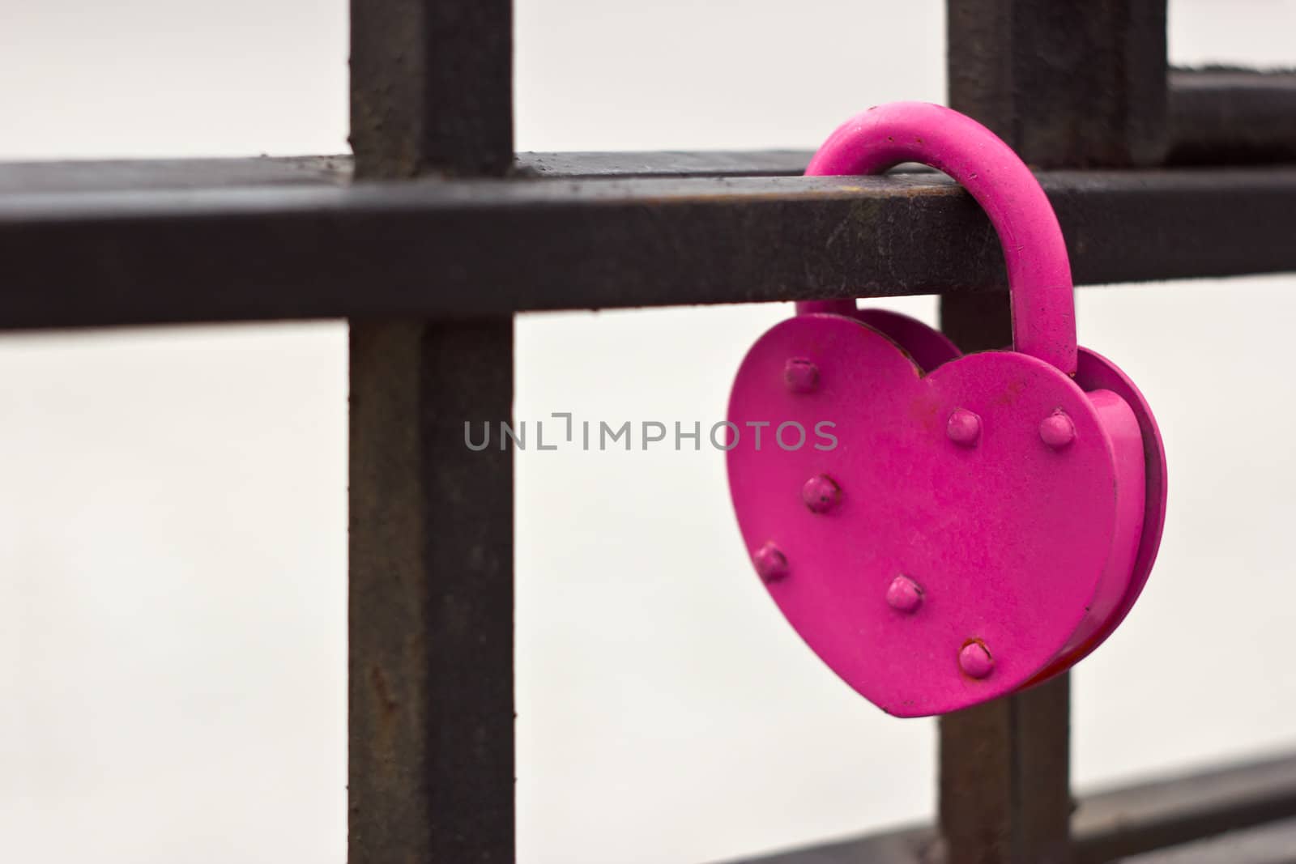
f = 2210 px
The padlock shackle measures 4 cm across.
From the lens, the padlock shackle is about 34 cm away.
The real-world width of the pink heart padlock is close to 7 cm.
